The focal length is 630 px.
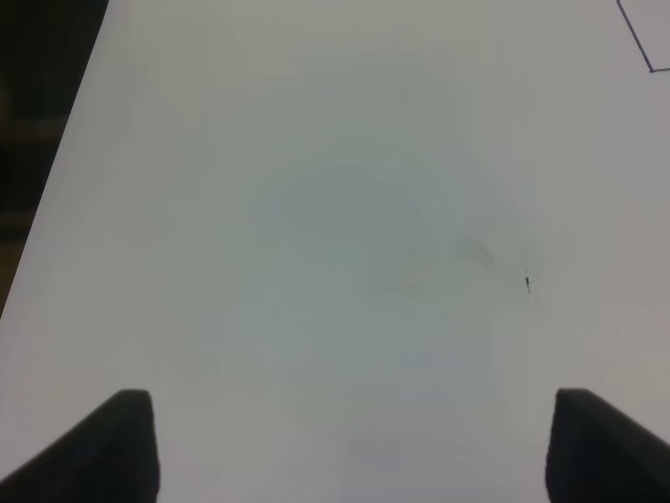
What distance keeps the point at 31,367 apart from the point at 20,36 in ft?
1.454

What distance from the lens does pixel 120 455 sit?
0.108 m

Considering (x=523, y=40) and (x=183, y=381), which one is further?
(x=523, y=40)

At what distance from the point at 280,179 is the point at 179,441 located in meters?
0.193

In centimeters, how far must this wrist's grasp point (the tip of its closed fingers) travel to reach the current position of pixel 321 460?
23.9

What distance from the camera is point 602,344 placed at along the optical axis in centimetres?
37.0

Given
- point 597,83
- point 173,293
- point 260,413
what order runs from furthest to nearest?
point 597,83 → point 173,293 → point 260,413

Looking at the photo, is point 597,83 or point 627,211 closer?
point 627,211

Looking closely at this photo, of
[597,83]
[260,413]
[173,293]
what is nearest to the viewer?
[260,413]

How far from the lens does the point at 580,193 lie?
42.9 cm

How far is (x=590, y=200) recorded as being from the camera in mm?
425

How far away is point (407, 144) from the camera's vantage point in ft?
1.530

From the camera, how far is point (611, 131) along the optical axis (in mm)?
455

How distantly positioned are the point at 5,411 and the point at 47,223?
13.8 centimetres

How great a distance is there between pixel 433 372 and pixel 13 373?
0.256 metres

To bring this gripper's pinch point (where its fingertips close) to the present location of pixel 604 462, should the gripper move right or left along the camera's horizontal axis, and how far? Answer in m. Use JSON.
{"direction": "right", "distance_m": 0.038}

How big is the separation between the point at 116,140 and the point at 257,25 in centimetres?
16.1

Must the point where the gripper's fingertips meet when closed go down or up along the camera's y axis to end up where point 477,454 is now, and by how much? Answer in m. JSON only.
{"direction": "down", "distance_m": 0.076}

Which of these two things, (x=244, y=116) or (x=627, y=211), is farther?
(x=244, y=116)

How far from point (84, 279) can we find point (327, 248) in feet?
0.536

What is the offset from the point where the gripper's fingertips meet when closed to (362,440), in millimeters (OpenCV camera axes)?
(9, 72, 228)

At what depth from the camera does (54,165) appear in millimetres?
486

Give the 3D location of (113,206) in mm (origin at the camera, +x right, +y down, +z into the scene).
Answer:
(-163, -35, 459)

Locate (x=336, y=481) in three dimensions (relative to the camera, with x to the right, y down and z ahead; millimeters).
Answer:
(-2, 121, 342)

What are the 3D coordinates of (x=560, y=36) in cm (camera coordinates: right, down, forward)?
(17.6, -17.5, 51.3)

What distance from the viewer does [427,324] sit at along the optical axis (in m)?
0.386

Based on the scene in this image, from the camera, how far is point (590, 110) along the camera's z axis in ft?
1.535
